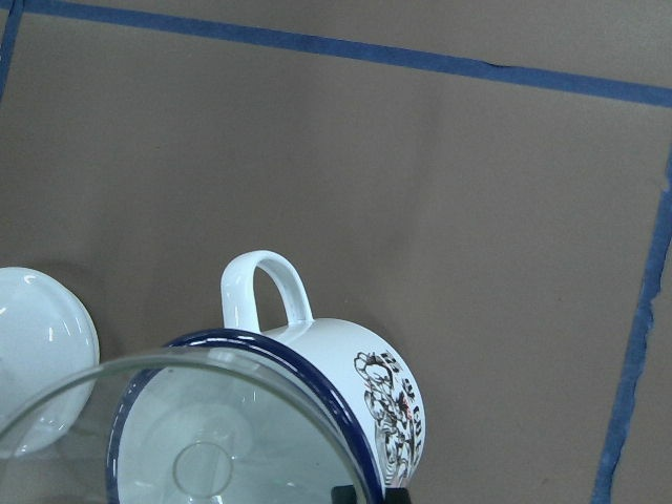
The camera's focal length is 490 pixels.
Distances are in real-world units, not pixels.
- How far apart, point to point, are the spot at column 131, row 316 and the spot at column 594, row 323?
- Roughly 25.3 cm in a straight line.
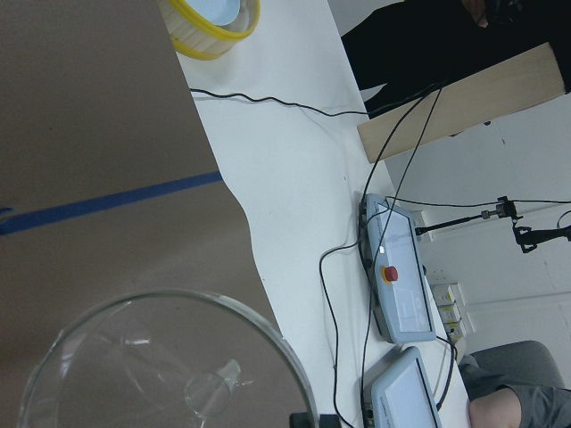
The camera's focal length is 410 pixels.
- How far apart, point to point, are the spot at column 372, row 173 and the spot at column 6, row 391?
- Roughly 79.0 cm in a straight line.
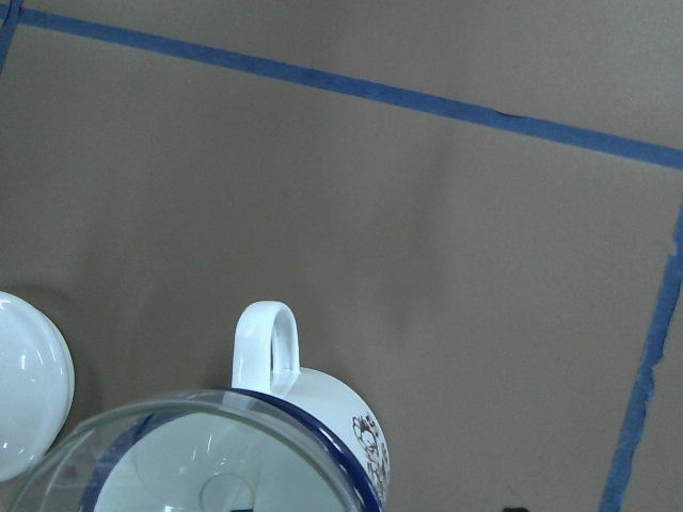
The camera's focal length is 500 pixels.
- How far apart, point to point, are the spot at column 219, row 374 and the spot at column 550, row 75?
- Roughly 23.2 cm in a straight line.
